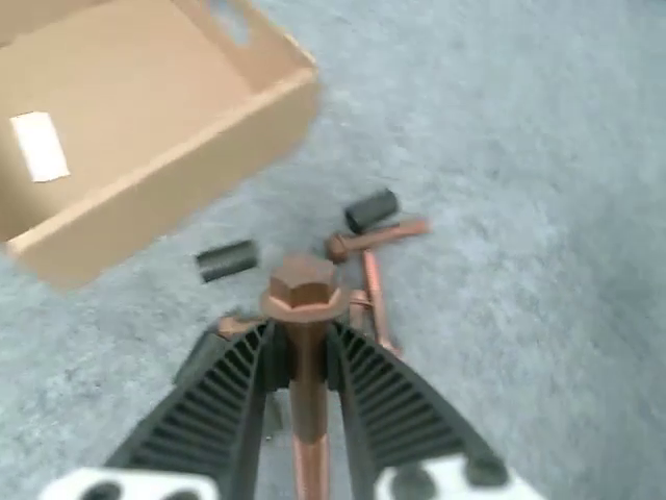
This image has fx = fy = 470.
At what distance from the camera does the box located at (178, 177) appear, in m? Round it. 0.26m
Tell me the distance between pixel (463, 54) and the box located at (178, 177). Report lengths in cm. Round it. 27cm
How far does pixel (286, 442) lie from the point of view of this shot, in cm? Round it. 26cm
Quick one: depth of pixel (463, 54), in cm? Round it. 40cm
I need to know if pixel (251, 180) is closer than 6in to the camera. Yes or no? no
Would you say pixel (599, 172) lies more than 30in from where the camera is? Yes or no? no
